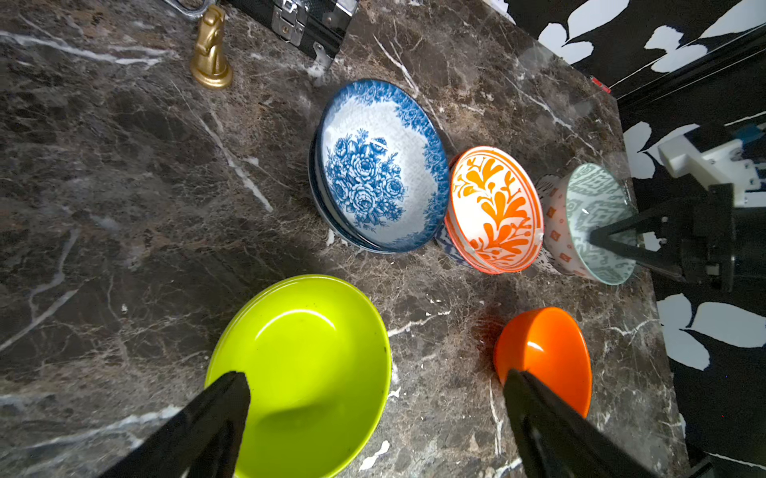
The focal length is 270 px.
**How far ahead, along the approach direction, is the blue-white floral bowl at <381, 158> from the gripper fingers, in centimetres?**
18.1 centimetres or so.

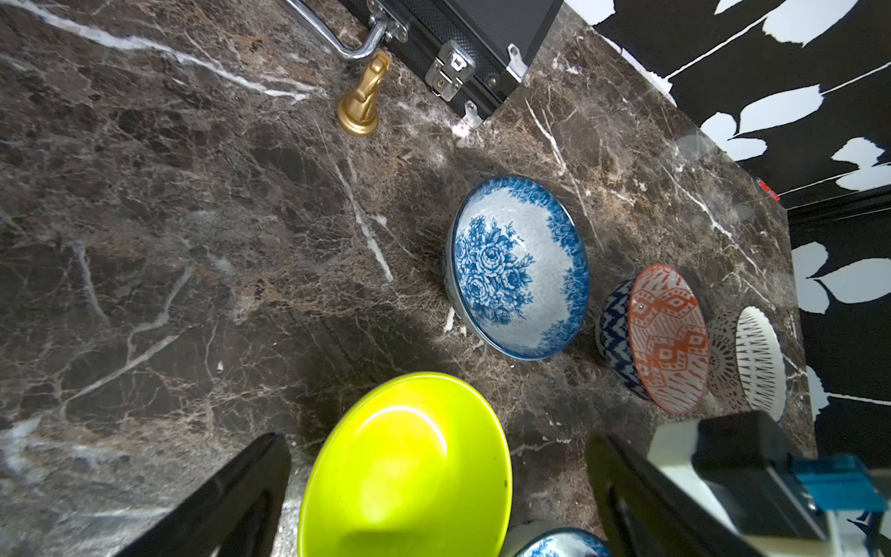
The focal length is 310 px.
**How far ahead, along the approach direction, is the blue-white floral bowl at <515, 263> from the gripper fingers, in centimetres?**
16.6 centimetres or so.

